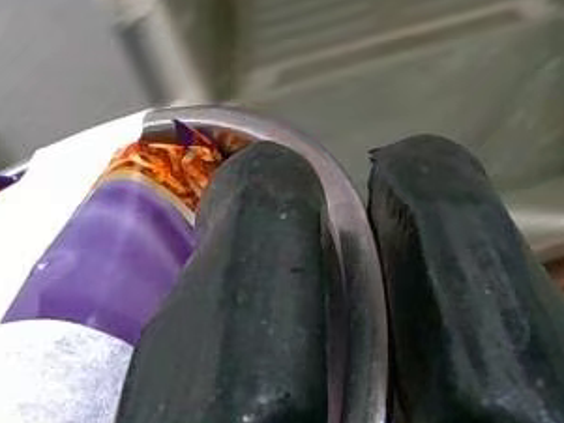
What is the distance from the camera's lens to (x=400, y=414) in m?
0.076

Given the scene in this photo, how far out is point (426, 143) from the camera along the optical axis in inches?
3.61

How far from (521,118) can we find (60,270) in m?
0.729

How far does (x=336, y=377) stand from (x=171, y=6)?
1.931ft

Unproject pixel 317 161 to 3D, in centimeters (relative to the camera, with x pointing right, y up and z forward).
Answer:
(0.5, 0.8, 11.5)

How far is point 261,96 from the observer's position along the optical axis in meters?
0.732

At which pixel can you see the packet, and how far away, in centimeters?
(68, 281), 11.6 centimeters

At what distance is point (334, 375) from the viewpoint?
0.081m

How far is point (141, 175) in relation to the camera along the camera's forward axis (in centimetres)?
13.6

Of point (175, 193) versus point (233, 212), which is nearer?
point (233, 212)

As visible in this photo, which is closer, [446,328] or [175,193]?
[446,328]

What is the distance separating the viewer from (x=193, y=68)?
2.161ft

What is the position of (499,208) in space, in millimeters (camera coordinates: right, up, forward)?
(22, 0, 76)

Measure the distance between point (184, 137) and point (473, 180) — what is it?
0.071 metres

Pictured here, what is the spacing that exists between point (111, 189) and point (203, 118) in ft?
0.071

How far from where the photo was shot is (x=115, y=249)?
0.399 feet

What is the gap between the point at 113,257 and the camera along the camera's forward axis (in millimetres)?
120

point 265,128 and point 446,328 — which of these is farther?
point 265,128
